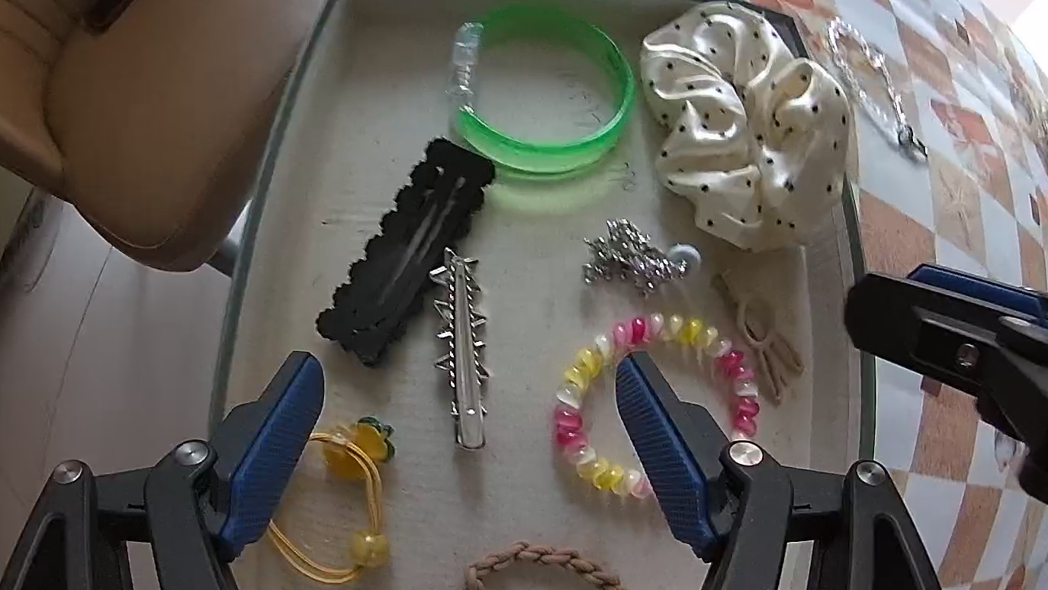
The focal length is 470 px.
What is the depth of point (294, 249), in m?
0.163
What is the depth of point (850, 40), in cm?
20.9
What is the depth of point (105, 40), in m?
0.402
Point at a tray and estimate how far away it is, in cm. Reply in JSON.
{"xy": [281, 170], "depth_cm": 15.2}
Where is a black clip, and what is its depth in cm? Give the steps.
Position in the image: (400, 250)
Opposite edges: (346, 351), (472, 152)
Size in the image = sqrt((472 - 346)**2 + (351 - 152)**2) = 236 px
True size ~ 8.0 cm
Distance = focal length * true size / size in the image = 470 * 8.0 / 236 = 15.9 cm
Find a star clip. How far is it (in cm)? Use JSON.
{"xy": [461, 349], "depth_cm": 14.7}
